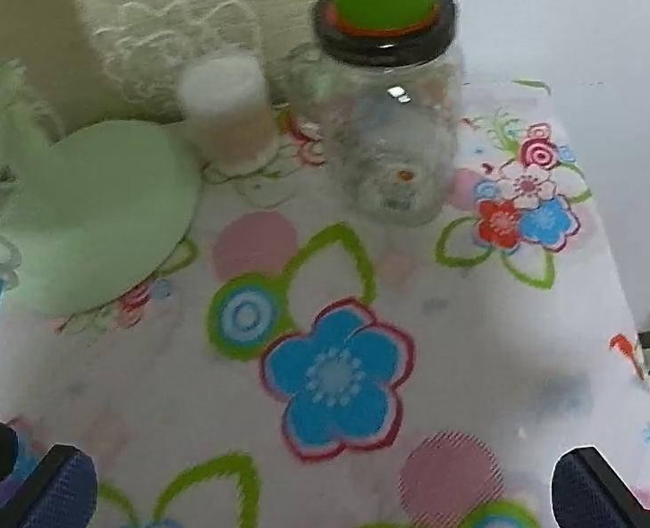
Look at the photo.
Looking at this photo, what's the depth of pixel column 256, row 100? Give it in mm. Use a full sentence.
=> From the viewpoint of this photo, pixel column 256, row 100 is 347 mm away.
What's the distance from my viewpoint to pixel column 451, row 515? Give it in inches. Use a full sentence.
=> In camera coordinates, pixel column 451, row 515 has a depth of 9.8 in.
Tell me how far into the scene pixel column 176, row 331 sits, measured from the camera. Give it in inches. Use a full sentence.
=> Looking through the camera, pixel column 176, row 331 is about 13.0 in away.
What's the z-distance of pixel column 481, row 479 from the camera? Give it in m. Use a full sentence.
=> Along the camera's viewing axis, pixel column 481, row 479 is 0.257 m out.
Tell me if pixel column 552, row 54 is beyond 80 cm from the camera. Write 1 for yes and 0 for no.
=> 0
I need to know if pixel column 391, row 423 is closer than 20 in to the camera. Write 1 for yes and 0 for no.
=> 1
